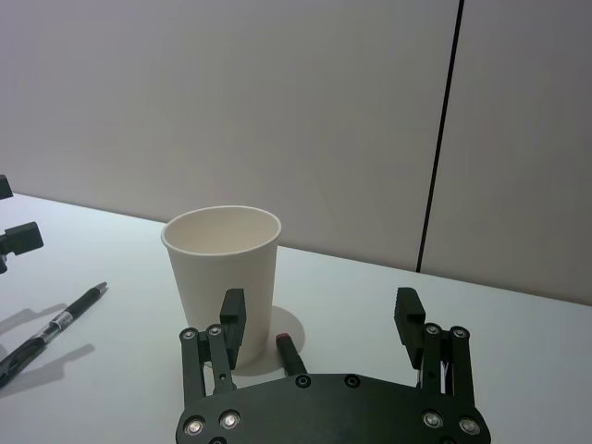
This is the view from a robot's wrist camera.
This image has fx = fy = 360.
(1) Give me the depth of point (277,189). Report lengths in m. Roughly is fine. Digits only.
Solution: 0.47
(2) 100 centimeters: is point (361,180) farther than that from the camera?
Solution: No
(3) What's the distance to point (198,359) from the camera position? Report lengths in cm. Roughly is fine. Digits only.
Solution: 14
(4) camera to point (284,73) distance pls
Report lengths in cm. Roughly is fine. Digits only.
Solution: 40
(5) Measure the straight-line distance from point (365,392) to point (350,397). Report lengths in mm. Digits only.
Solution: 5
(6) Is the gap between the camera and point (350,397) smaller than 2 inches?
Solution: No
